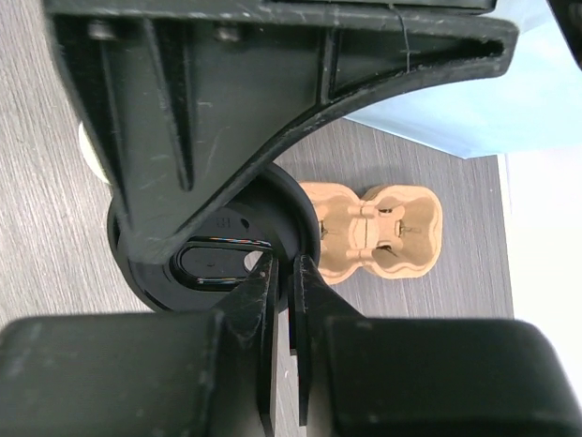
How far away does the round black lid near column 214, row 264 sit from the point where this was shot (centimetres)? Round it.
15 cm.

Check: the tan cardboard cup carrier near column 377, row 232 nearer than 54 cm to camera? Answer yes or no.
Yes.

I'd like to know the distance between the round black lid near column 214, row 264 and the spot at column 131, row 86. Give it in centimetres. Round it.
7 cm.

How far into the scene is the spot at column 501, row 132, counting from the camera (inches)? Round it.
15 in.

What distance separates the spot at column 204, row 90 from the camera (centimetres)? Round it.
10 cm.

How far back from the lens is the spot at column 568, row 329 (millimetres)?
541 mm.

